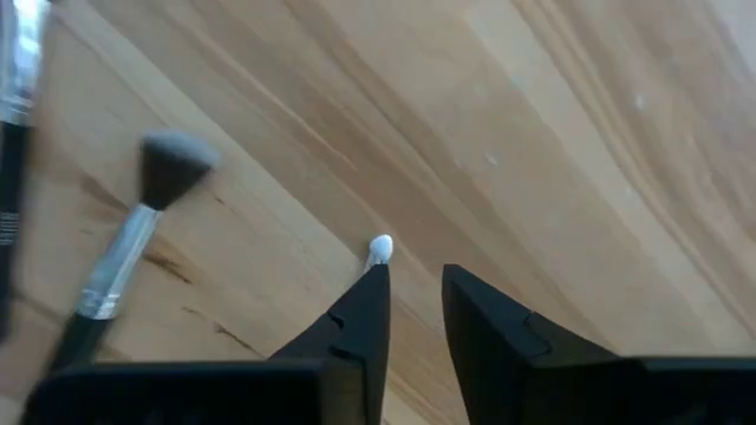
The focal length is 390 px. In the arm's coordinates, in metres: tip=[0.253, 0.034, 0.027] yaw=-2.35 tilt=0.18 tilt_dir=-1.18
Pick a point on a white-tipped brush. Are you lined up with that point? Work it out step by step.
White-tipped brush: pixel (382, 246)
Going straight down, the gripper lands at: (403, 239)
Offset right in the picture ≈ -0.008 m
Offset up in the picture ≈ -0.001 m
Picture right, in the arm's axes = (cos(yaw), sin(yaw)) = (cos(-2.35), sin(-2.35)) = (-0.703, -0.711)
Picture up, in the arm's axes = (-sin(yaw), cos(yaw)) = (0.711, -0.703)
Move = offset right × picture right + offset up × picture up = -0.008 × (-0.703, -0.711) + (-0.001) × (0.711, -0.703) = (0.005, 0.006) m
New position = tip + move = (0.253, 0.034) + (0.005, 0.006) = (0.258, 0.040) m
Distance to move = √(0.005² + 0.006²) = 0.008 m
Lined up (within 0.02 m)? 0.008 < 0.02, so yes
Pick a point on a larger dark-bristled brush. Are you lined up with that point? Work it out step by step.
Larger dark-bristled brush: pixel (180, 158)
Going straight down, the gripper lands at: (403, 239)
Offset right in the picture ≈ -0.078 m
Offset up in the picture ≈ 0.033 m
Picture right, in the arm's axes = (cos(yaw), sin(yaw)) = (cos(-2.35), sin(-2.35)) = (-0.703, -0.711)
Picture up, in the arm's axes = (-sin(yaw), cos(yaw)) = (0.711, -0.703)
Move = offset right × picture right + offset up × picture up = -0.078 × (-0.703, -0.711) + 0.033 × (0.711, -0.703) = (0.078, 0.032) m
New position = tip + move = (0.253, 0.034) + (0.078, 0.032) = (0.331, 0.066) m
Distance to move = √(0.078² + 0.032²) = 0.084 m
Lined up (within 0.02 m)? 0.084 ≥ 0.02, so no
